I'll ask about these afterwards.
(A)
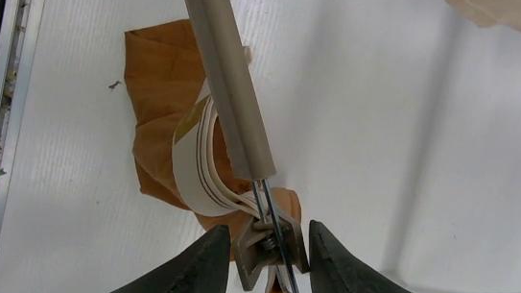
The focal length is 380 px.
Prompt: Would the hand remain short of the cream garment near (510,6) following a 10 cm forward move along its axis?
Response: yes

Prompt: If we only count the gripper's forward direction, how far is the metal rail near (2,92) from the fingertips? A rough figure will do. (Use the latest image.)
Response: 20 cm

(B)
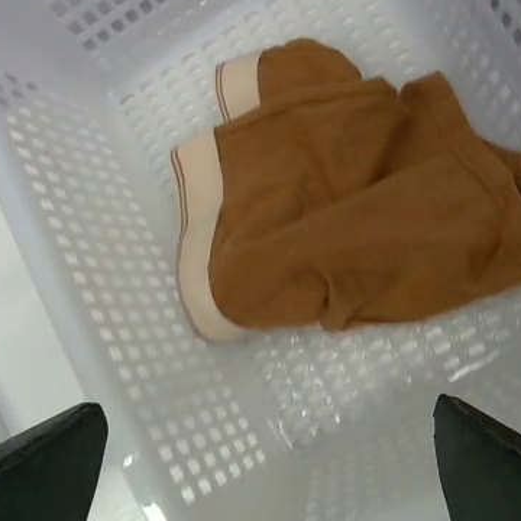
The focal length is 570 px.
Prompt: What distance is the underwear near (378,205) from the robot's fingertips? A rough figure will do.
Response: 16 cm

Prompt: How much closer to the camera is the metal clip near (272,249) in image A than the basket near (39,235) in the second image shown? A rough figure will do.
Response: 11 cm

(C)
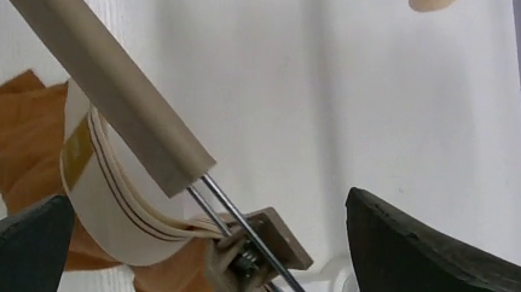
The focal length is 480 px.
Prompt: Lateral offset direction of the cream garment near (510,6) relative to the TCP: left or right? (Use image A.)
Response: right

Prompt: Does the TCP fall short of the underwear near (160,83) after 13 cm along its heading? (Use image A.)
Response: yes

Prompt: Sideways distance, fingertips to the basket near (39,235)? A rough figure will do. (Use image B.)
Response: left by 11 cm

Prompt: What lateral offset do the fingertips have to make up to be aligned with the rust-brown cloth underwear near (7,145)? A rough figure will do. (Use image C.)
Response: left by 16 cm

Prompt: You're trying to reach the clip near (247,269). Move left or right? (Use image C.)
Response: right

